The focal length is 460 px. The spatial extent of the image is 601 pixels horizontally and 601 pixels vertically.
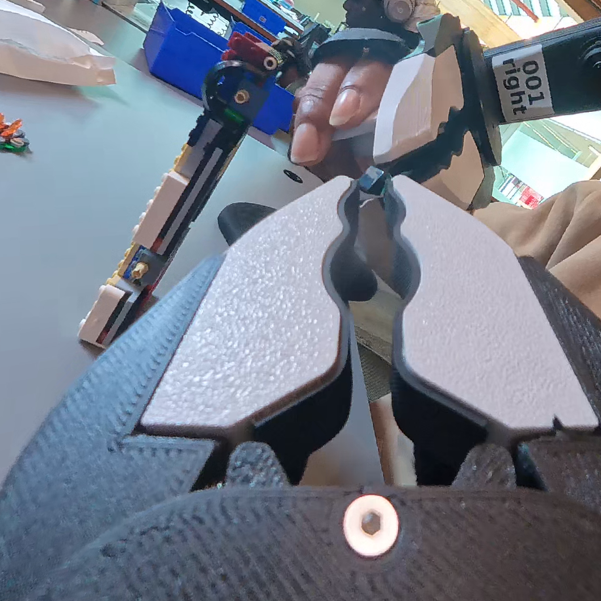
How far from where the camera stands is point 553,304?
0.260ft

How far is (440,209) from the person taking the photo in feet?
0.340

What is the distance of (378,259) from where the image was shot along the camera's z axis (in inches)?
14.95

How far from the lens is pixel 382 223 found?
13.46 inches

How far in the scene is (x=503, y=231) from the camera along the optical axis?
401 millimetres

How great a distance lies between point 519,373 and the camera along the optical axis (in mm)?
70

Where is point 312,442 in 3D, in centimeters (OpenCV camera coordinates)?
(0.3, 2.2, 8.0)

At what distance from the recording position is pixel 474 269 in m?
0.088

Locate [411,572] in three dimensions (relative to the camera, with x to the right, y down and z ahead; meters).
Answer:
(0.012, 0.027, 0.051)

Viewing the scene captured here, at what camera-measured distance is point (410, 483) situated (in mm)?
325

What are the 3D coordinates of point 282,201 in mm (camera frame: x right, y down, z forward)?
(-17, -134, 593)

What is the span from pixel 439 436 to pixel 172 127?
589 millimetres

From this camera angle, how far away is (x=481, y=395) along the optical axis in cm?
6.8
